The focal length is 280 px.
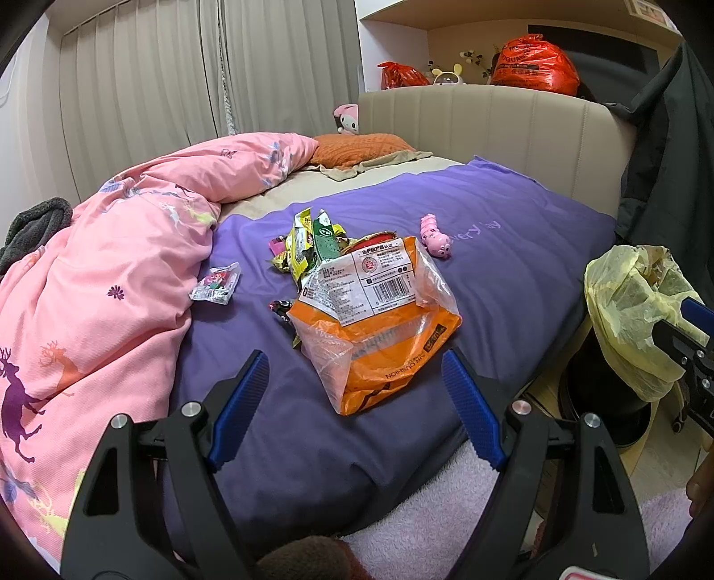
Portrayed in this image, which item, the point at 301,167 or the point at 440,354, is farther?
the point at 301,167

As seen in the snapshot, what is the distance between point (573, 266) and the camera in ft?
1.126

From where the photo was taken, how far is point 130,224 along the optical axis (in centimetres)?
30.8

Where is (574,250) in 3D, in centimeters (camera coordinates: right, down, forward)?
(40.1, -6.3, 37.5)

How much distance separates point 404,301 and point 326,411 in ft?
0.402

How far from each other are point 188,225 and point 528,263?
0.597 metres

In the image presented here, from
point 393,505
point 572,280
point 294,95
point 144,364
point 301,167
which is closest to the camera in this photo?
point 393,505

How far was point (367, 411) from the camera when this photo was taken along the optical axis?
0.219 meters

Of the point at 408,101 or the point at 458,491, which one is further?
the point at 408,101

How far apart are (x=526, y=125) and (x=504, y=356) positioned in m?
0.831

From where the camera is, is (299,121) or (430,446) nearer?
(430,446)

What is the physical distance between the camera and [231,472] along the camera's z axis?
0.175 meters

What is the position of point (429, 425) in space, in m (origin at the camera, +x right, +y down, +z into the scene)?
(0.065, 0.120, 0.205)

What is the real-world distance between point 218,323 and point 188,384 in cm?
10.3

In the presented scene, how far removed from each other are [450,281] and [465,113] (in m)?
0.872

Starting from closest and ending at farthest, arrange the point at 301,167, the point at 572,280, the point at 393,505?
the point at 393,505
the point at 572,280
the point at 301,167

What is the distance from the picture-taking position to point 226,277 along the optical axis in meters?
0.375

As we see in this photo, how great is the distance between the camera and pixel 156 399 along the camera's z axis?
0.657ft

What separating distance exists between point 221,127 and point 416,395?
215.2 centimetres

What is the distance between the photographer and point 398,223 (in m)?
0.516

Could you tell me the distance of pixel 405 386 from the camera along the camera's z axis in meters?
0.237

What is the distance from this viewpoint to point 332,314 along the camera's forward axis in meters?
0.219

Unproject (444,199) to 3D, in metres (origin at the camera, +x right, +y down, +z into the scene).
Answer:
(0.218, -0.207, 0.611)
